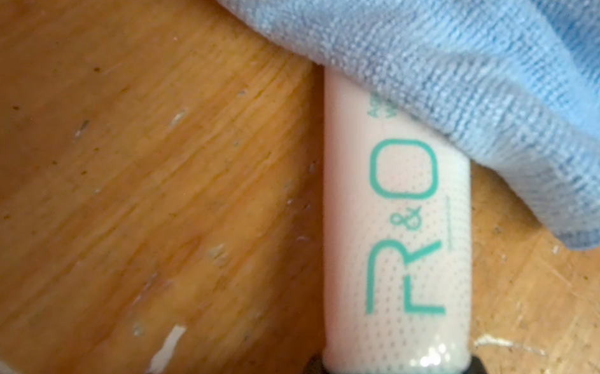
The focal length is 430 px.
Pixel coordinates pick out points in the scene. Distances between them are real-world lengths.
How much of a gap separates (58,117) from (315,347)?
8.1 centimetres

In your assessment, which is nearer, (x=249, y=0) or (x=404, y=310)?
(x=404, y=310)

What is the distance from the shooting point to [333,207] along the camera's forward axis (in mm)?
94

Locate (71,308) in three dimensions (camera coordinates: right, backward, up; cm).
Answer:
(-4.7, -10.8, -2.4)

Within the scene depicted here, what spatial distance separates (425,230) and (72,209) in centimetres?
8.1

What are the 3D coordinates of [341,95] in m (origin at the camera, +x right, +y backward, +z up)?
(0.010, -0.099, 0.020)

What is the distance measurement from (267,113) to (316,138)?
1.4cm

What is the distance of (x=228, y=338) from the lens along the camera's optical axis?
106 millimetres

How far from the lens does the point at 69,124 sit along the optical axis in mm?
117

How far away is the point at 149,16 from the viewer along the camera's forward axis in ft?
0.41

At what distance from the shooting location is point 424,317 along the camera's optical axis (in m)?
0.08

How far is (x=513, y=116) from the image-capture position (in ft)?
0.28

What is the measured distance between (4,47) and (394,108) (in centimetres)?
9.9

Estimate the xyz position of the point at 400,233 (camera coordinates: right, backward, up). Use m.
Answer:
(0.021, -0.084, -0.009)

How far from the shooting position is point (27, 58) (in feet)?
0.40

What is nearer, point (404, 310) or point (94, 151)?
point (404, 310)

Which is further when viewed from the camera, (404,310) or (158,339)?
(158,339)

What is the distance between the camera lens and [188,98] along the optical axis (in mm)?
119

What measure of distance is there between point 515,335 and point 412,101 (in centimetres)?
6.4

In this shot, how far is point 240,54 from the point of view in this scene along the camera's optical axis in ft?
0.40

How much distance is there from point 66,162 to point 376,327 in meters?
0.08
